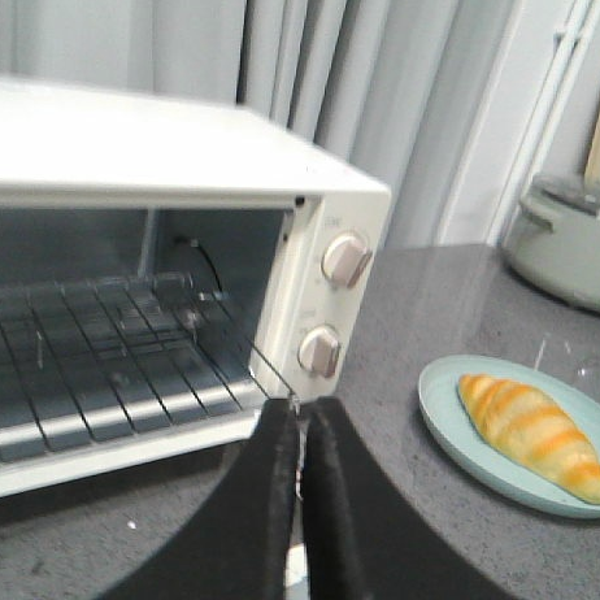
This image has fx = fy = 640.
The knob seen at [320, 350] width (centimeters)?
2.8
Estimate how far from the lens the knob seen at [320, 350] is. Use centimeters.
46.4
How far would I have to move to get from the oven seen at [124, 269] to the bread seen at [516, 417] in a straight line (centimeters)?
37.1
